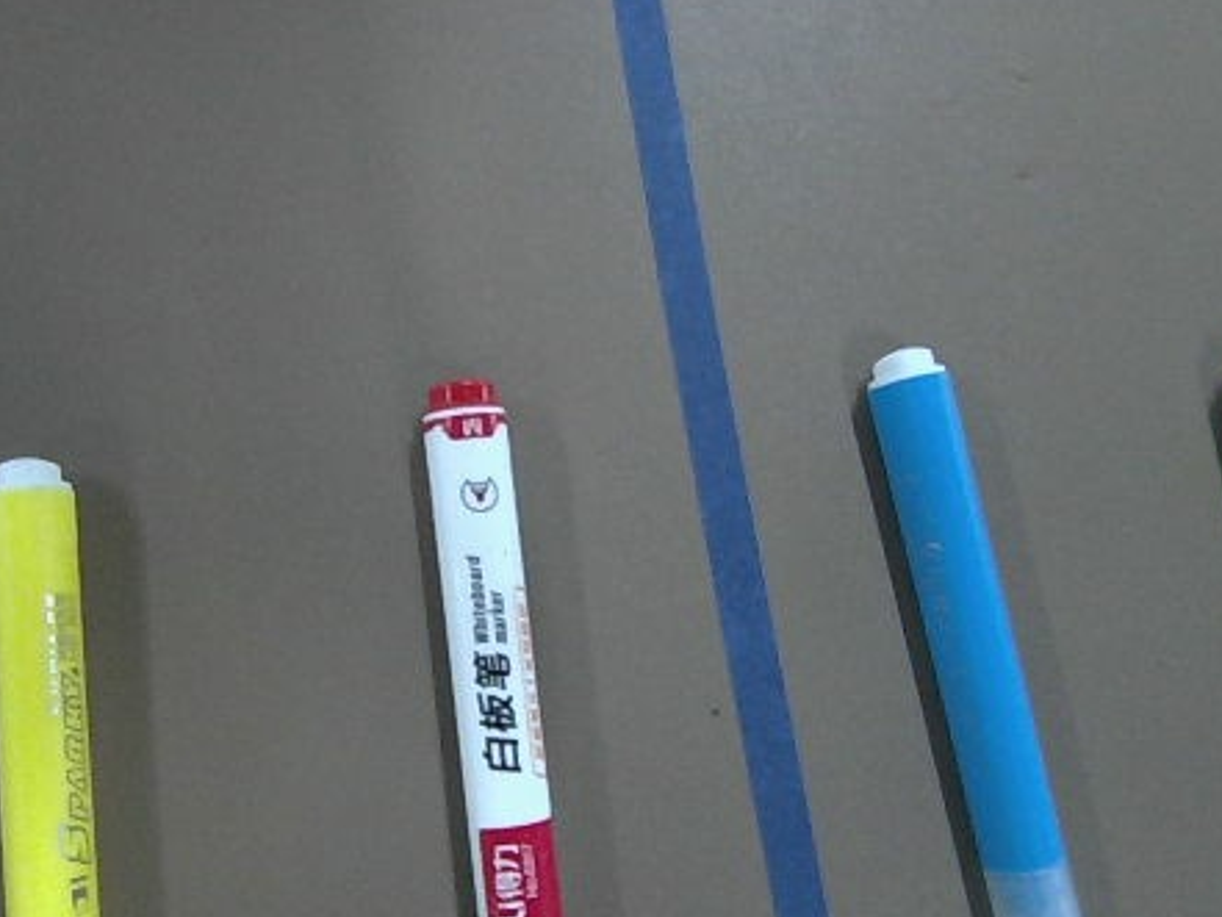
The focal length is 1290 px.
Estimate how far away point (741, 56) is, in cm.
26.4
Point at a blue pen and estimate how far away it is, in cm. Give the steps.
Pixel: (913, 397)
Edge pixels: (948, 722), (1029, 703)
Span in pixels = sqrt((1029 - 948)**2 + (722 - 703)**2) = 83 px
Real span ~ 1.5 cm
Depth = focal length * real span / span in pixels = 1290 * 1.5 / 83 = 23.3 cm
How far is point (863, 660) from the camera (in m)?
0.25
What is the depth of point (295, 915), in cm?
23.4
